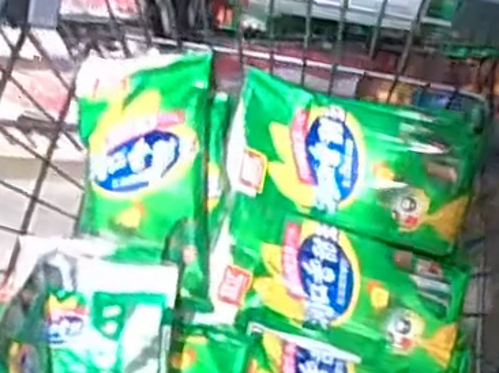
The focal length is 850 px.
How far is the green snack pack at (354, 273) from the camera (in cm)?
65.1
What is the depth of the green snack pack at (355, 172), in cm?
67.6
